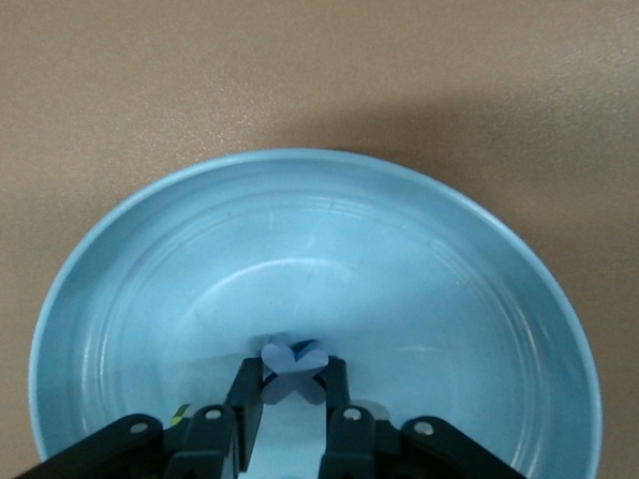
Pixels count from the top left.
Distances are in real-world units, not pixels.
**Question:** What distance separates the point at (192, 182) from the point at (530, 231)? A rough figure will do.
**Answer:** 118 mm.

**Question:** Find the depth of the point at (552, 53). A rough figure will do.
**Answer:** 136 mm.

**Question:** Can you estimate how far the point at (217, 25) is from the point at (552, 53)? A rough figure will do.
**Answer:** 113 mm.

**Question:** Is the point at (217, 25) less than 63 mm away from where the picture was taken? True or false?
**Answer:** False.

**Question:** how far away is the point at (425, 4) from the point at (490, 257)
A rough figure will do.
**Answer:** 86 mm.

